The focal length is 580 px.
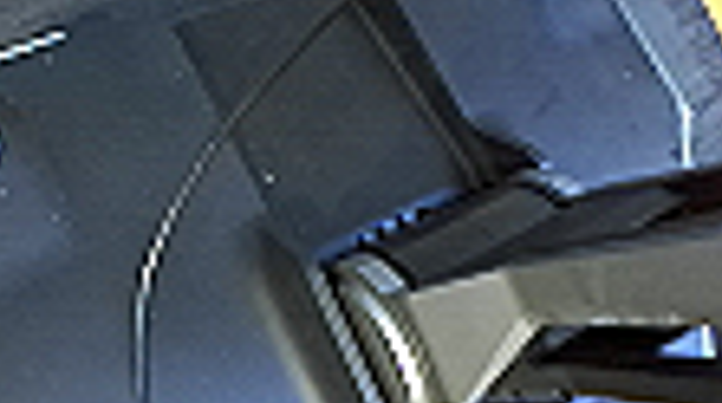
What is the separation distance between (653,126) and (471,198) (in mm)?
256

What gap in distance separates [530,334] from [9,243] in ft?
1.071

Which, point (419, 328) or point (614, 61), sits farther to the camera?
point (614, 61)

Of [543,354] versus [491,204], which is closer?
[543,354]

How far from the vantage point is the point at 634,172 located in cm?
55.5

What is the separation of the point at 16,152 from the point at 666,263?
391 mm

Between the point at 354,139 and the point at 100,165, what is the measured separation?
0.681 ft

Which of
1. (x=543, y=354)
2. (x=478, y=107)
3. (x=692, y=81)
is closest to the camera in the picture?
(x=543, y=354)

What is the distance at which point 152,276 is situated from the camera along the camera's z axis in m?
0.374

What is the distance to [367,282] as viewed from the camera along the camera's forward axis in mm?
356

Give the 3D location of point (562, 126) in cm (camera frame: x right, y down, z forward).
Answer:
(18.0, -6.6, 54.5)

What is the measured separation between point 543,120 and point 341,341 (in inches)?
11.42

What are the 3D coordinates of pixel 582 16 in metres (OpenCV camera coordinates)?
(0.213, -0.178, 0.598)

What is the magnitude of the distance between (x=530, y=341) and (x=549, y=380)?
0.067 feet

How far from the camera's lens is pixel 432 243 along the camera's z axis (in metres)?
0.375

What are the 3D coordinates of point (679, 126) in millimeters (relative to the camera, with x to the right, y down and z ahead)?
(308, -71, 593)

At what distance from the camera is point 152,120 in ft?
1.408

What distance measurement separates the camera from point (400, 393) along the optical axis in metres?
0.360

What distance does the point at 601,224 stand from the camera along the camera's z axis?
0.292m

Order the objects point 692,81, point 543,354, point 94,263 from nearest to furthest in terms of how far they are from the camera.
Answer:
point 543,354 → point 94,263 → point 692,81

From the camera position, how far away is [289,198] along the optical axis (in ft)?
1.537

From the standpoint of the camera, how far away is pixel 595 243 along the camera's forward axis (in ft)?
0.771

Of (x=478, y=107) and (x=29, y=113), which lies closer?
(x=29, y=113)
